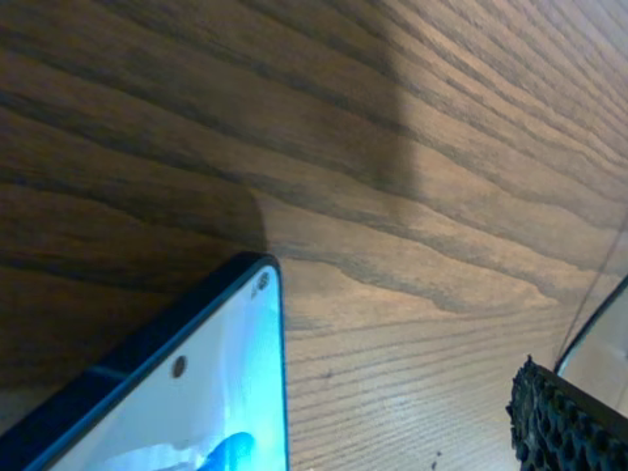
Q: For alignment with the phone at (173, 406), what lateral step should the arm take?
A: 3.0 cm left
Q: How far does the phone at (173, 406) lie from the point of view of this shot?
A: about 7.8 cm
